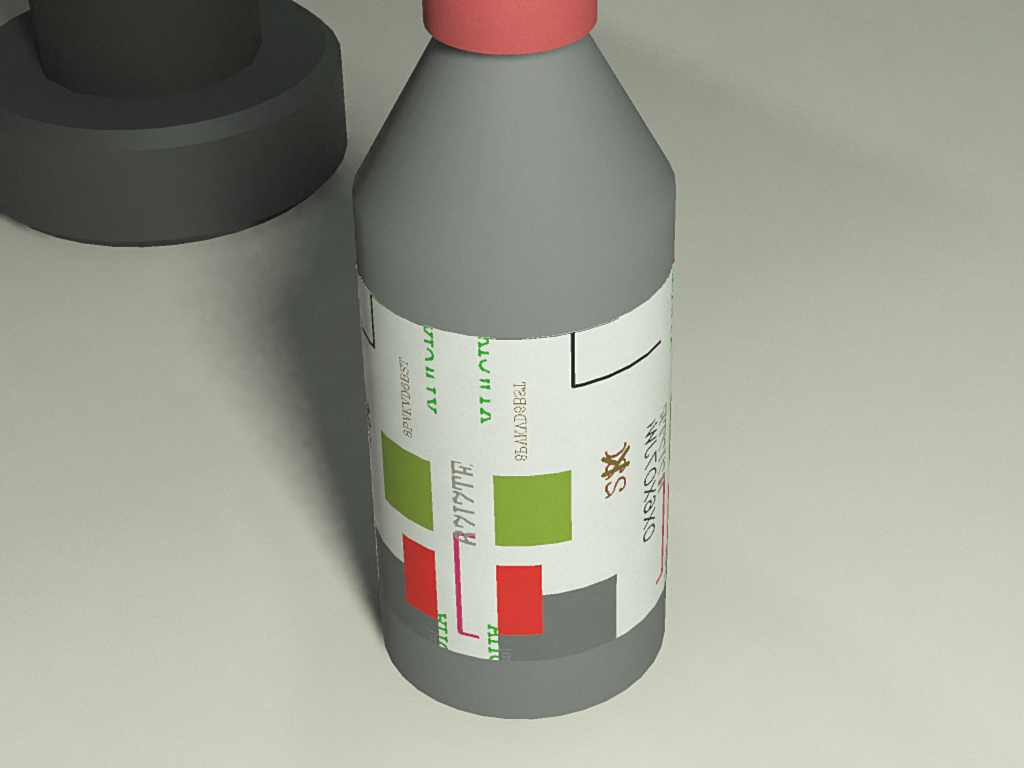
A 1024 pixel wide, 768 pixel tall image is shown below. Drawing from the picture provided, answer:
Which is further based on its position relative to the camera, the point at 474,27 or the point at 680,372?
the point at 680,372

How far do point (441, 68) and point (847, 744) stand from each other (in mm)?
152

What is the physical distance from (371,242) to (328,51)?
0.231m

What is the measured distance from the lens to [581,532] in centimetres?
39.8

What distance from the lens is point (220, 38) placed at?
57.5cm

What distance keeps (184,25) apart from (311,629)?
19.4cm

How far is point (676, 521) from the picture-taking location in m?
0.473

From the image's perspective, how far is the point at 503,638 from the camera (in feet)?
1.344

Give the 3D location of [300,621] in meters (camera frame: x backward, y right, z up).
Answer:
(-0.447, -0.044, -0.049)

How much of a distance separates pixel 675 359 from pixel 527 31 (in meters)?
0.183

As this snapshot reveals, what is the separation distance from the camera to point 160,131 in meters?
0.559

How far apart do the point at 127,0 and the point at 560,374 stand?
232 mm

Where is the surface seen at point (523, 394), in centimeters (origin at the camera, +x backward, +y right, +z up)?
(-37.8, 0.2, -0.2)

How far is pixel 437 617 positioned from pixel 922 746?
0.096 metres

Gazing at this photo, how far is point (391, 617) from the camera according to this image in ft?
1.403

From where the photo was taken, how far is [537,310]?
0.369 meters

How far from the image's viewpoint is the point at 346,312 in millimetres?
548

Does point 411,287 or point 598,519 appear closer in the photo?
point 411,287

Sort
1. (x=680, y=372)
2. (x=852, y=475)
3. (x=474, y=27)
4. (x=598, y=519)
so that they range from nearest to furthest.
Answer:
(x=474, y=27) < (x=598, y=519) < (x=852, y=475) < (x=680, y=372)

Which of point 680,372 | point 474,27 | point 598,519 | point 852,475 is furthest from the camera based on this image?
point 680,372

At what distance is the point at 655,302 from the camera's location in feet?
1.261

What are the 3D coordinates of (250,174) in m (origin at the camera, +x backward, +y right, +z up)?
(-0.572, -0.069, 0.056)

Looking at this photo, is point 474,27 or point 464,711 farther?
point 464,711
